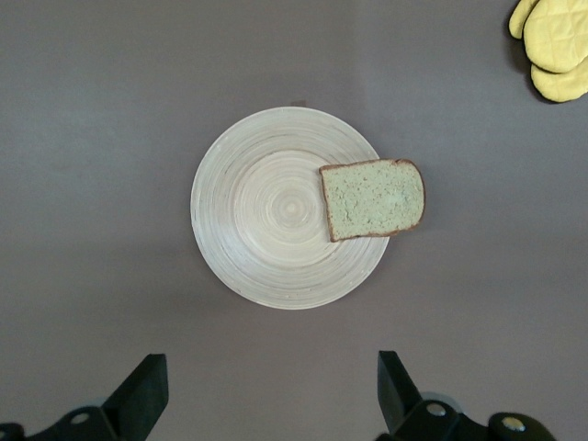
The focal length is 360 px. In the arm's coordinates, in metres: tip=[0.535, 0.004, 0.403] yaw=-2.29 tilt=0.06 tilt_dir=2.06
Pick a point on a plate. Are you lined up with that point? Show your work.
Plate: pixel (258, 210)
Where the gripper would land: (296, 227)
Gap right in the picture ~ -0.058 m
Gap up in the picture ~ 0.027 m
Picture right, in the arm's axes = (cos(yaw), sin(yaw)) = (cos(-2.29), sin(-2.29)) = (-0.659, -0.752)
Picture up, in the arm's axes = (-sin(yaw), cos(yaw)) = (0.752, -0.659)
Move = gap right * picture right + gap up * picture up = -0.058 * (-0.659, -0.752) + 0.027 * (0.752, -0.659) = (0.059, 0.026) m
New position = tip + move = (0.535, 0.004) + (0.059, 0.026) = (0.594, 0.030) m
Length of the move = sqrt(0.059**2 + 0.026**2) = 0.064 m
Lined up (within 0.02 m)? 0.064 >= 0.02, so no
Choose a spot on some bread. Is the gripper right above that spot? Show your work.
Bread: pixel (374, 197)
Where the gripper would land: (296, 227)
Gap right in the picture ~ 0.114 m
Gap up in the picture ~ 0.047 m
Picture right, in the arm's axes = (cos(yaw), sin(yaw)) = (cos(-2.29), sin(-2.29)) = (-0.659, -0.752)
Picture up, in the arm's axes = (-sin(yaw), cos(yaw)) = (0.752, -0.659)
Move = gap right * picture right + gap up * picture up = 0.114 * (-0.659, -0.752) + 0.047 * (0.752, -0.659) = (-0.040, -0.117) m
New position = tip + move = (0.535, 0.004) + (-0.040, -0.117) = (0.495, -0.113) m
Length of the move = sqrt((-0.040)**2 + (-0.117)**2) = 0.124 m
Lined up (within 0.02 m)? 0.124 >= 0.02, so no
